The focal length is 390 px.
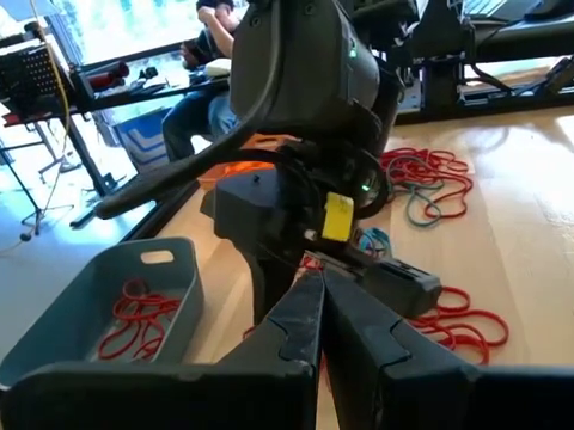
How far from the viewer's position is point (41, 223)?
272.8 cm

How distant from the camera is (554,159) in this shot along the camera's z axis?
1.439ft

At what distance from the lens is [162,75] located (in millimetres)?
2206

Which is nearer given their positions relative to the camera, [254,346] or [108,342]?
[254,346]

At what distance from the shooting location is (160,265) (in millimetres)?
361

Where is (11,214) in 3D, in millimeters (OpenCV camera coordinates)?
(-2159, -5, 3009)

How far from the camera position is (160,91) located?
1.865m

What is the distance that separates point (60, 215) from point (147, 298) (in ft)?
9.323

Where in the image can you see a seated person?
(220, 112)

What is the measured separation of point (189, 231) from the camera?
0.483 meters

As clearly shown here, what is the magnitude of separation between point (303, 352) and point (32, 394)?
0.038 m

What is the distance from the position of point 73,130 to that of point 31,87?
0.420 metres

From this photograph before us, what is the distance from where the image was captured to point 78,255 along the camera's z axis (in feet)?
7.251

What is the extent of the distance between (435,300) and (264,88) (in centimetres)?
14.7

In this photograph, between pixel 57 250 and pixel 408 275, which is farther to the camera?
pixel 57 250

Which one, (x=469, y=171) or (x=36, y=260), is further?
(x=36, y=260)

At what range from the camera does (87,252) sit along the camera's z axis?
2212mm

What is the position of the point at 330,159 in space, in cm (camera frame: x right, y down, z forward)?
(2.5, -3.2, 22.1)
